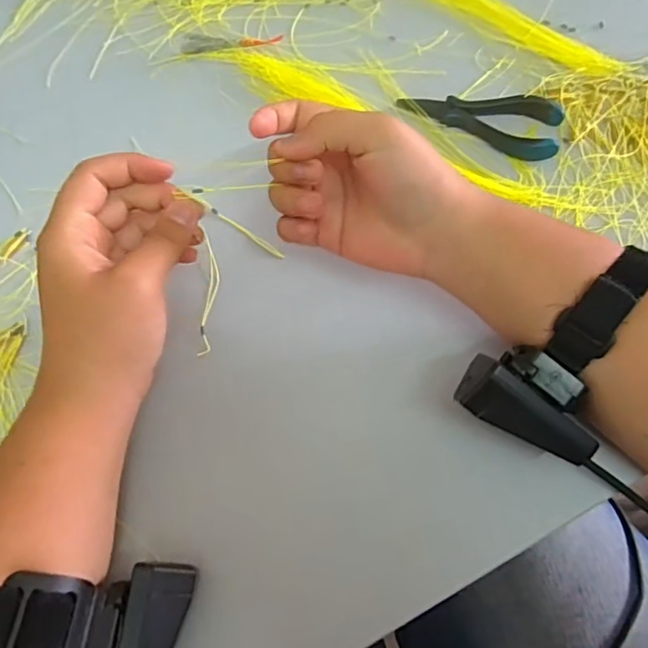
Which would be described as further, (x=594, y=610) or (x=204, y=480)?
(x=594, y=610)

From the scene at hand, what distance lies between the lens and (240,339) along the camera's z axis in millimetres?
365

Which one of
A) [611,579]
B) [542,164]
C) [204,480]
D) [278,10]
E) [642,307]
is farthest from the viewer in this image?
[278,10]

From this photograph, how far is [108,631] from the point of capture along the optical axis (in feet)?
0.886

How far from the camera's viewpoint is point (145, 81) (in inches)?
18.09

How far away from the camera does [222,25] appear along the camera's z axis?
0.475 m

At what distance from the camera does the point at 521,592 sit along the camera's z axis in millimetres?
445

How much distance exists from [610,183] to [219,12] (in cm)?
35.7

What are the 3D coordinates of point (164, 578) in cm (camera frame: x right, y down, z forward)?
(-7.5, 12.1, 28.4)

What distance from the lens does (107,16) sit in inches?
19.25

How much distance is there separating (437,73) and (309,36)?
11.9 centimetres

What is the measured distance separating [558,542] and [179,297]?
0.355 meters

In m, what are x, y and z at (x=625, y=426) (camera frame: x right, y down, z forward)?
(0.151, 0.050, 0.274)

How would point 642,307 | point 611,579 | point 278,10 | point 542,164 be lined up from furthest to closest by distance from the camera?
point 278,10
point 611,579
point 542,164
point 642,307

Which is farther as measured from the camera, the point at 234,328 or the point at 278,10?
the point at 278,10

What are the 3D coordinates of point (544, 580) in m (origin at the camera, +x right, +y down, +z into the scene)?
(0.174, 0.198, 0.443)

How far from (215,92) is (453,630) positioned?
1.551 feet

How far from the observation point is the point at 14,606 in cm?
24.6

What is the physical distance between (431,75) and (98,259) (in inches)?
11.49

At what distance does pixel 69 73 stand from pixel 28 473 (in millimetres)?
354

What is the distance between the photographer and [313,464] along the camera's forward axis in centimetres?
36.3

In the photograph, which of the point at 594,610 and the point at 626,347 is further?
the point at 594,610

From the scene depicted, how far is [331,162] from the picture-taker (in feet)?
1.032
